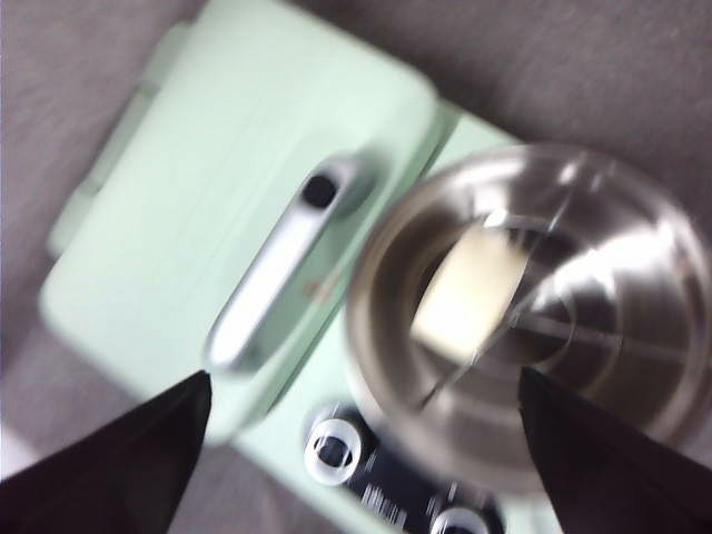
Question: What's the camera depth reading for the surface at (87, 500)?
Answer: Roughly 3.0 inches from the viewpoint.

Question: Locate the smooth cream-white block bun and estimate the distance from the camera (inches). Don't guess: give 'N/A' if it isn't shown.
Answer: (468, 290), 9.1 inches

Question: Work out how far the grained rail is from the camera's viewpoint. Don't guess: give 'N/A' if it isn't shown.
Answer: N/A

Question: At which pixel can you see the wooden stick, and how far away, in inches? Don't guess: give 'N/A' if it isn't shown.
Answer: N/A

